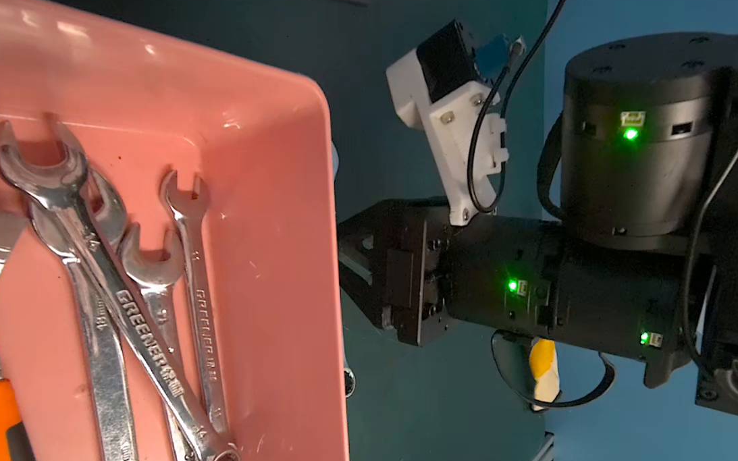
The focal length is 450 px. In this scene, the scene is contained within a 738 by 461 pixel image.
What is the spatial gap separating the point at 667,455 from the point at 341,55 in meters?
0.670

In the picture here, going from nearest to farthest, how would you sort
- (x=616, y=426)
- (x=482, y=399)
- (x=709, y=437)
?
1. (x=482, y=399)
2. (x=709, y=437)
3. (x=616, y=426)

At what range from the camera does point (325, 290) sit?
20.0 cm

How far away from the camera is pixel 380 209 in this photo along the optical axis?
0.253m

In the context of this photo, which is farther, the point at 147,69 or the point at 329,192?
the point at 329,192

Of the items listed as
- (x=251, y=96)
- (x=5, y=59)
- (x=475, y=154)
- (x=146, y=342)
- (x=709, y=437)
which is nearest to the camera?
(x=5, y=59)

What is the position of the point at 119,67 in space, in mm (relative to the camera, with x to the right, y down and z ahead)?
(-79, -48, 155)

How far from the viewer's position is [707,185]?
0.152 meters

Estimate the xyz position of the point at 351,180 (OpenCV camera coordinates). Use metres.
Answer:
(-0.011, -0.031, 0.325)

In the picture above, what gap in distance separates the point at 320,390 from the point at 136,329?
0.086m

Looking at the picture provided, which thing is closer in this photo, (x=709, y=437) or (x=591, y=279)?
(x=591, y=279)

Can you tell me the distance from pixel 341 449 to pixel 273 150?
5.23 inches

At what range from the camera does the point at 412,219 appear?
0.229m

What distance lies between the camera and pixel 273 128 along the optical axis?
204 mm

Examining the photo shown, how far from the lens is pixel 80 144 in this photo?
0.635ft

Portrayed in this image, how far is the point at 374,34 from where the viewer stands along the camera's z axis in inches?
13.40

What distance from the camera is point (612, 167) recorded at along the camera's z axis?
15.5 centimetres

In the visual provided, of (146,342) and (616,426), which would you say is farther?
(616,426)

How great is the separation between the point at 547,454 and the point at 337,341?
646mm

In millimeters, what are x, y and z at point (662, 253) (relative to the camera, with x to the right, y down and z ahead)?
(119, 9, 176)

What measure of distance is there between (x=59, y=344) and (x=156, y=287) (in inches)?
1.69

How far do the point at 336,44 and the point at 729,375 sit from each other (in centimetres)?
27.4

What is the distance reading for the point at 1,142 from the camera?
0.175 meters
